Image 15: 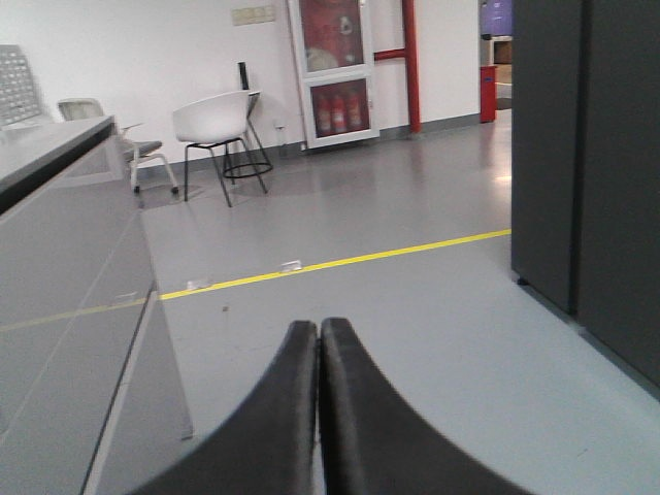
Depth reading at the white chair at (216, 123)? The distance from the camera to the white chair at (216, 123) is 11.9 feet.
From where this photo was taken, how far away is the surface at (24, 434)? The surface at (24, 434) is at a depth of 1.8 feet.
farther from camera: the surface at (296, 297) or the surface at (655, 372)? Comparing the surface at (296, 297) with the surface at (655, 372), the object at greater depth is the surface at (296, 297).
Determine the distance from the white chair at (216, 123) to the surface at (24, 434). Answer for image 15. Measured point to point, the white chair at (216, 123) and the surface at (24, 434) are 10.6 feet apart.
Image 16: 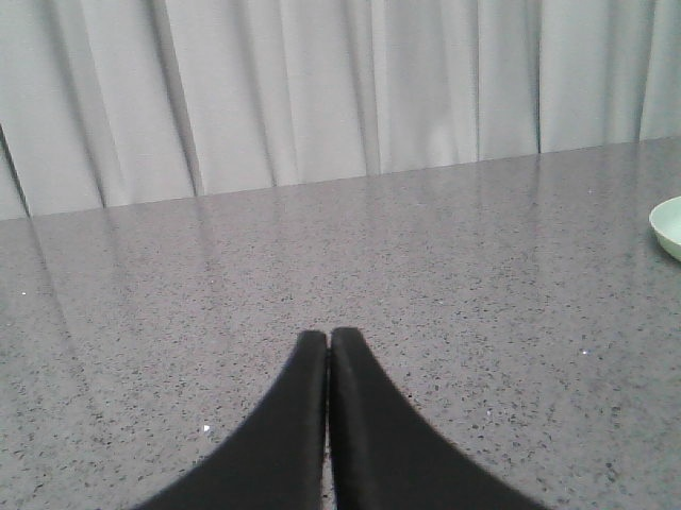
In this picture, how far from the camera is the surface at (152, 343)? From where the picture was taken, the surface at (152, 343) is about 1.3 feet away.
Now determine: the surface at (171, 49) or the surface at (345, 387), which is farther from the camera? For the surface at (171, 49) versus the surface at (345, 387), the deeper object is the surface at (171, 49).
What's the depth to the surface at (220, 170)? The surface at (220, 170) is at a depth of 2.5 feet.
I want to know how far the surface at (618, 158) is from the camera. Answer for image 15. The estimated depth of the surface at (618, 158) from the camera is 4.4 feet.
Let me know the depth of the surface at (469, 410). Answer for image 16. The distance from the camera to the surface at (469, 410) is 0.9 feet.
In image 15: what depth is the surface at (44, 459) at The distance from the camera to the surface at (44, 459) is 2.0 feet.
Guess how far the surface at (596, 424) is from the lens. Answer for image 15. The camera is separated from the surface at (596, 424) by 4.3 feet.
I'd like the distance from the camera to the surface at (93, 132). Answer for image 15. Looking through the camera, the surface at (93, 132) is about 3.2 feet away.
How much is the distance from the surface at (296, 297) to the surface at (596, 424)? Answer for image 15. In the real scene, the surface at (296, 297) and the surface at (596, 424) are separated by 3.9 feet, point to point.
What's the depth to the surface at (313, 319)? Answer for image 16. From the lens, the surface at (313, 319) is about 1.3 feet away.
